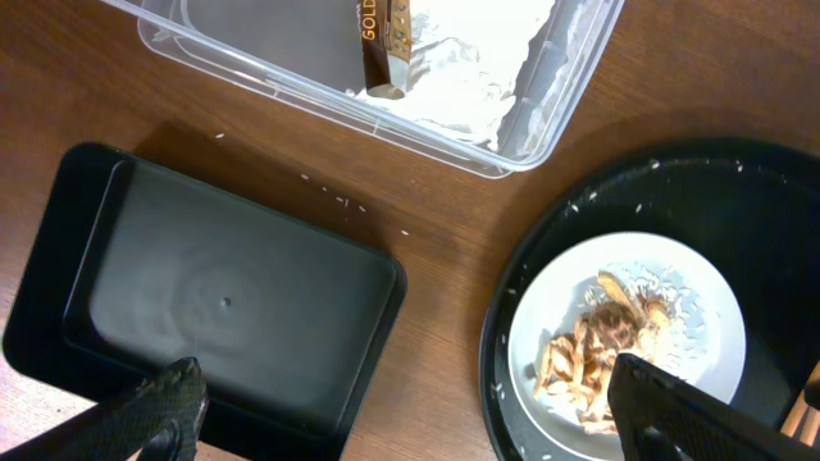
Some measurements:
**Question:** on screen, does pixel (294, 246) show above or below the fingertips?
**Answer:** Above

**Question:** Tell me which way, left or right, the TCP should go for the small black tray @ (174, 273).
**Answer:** Left

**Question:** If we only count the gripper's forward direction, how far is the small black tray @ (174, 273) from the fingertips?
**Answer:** 22.5 cm

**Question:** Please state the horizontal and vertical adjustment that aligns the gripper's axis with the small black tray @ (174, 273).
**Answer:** 19.8 cm left and 11.2 cm down

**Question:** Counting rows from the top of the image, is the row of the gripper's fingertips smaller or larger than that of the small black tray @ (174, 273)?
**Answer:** Larger

